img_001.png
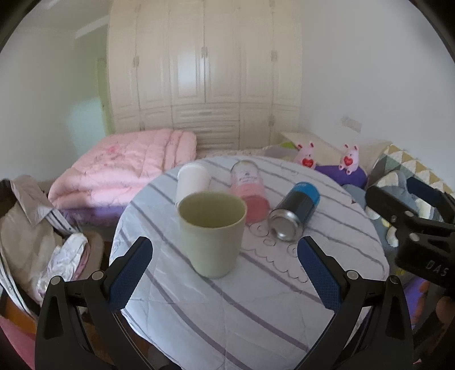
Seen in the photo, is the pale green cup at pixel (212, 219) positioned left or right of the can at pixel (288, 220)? Left.
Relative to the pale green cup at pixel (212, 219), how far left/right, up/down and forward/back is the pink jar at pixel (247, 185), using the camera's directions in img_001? Right: 5.6 centimetres, up: 4.5 centimetres and forward: 7.7 centimetres.
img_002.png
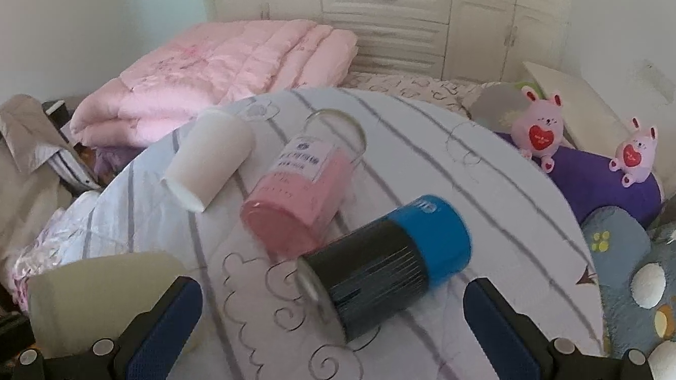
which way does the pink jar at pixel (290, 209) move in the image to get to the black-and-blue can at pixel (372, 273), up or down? Down.
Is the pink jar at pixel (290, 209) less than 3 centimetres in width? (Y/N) N.
